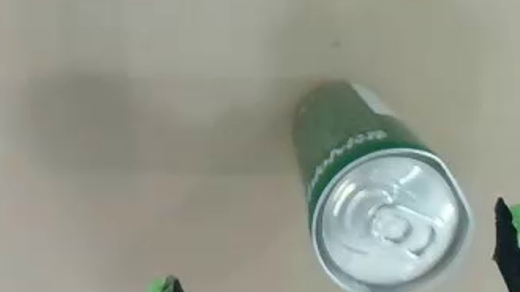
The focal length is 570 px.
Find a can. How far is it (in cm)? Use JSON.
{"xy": [391, 220], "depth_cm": 17.5}
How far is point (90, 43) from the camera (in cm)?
28.1
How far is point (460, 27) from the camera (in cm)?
29.6
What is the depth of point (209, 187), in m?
0.300
